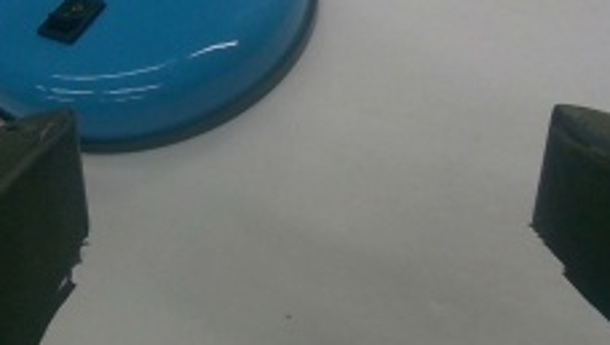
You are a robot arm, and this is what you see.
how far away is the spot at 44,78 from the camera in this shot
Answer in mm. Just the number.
184
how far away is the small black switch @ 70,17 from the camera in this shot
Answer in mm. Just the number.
194
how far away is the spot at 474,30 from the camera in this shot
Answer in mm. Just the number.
217
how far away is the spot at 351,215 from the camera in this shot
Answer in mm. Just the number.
178
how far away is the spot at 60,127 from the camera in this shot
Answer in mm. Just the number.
88
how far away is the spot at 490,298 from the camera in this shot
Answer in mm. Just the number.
163
